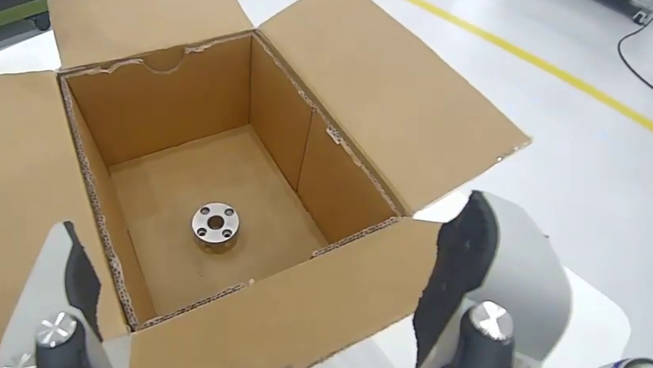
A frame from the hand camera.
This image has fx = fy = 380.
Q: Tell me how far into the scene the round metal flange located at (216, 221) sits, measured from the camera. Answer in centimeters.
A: ~45.8 cm
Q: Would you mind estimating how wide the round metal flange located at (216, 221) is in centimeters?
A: ~5.5 cm
